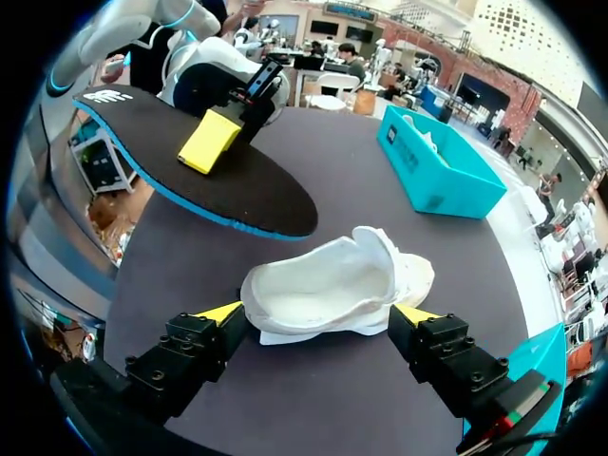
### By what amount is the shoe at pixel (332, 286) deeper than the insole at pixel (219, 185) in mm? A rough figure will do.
Just about 157mm.

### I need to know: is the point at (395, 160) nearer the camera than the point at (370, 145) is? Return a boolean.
true

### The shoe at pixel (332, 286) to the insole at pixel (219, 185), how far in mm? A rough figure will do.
roughly 197mm

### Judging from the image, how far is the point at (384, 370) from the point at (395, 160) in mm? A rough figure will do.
About 517mm, straight-line.

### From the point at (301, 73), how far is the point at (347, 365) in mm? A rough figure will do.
Around 2451mm.

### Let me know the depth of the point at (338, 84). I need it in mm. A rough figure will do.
Looks like 1509mm.

